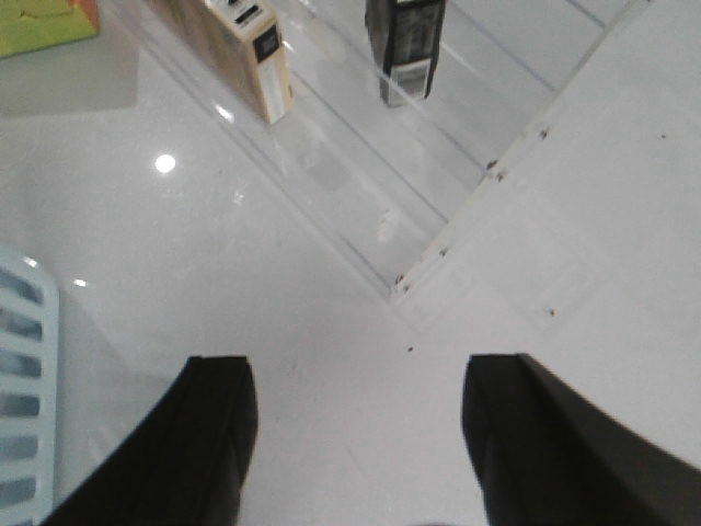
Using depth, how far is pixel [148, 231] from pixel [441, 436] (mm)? Around 220 millimetres, point to point.
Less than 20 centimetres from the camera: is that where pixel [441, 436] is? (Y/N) N
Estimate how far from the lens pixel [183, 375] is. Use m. Pixel [183, 375] sits about 0.103 metres away.
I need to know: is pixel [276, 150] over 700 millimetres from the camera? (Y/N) N
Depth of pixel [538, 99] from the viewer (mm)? Somewhere near 371 millimetres.
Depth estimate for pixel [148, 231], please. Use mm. Estimated at 347 millimetres.
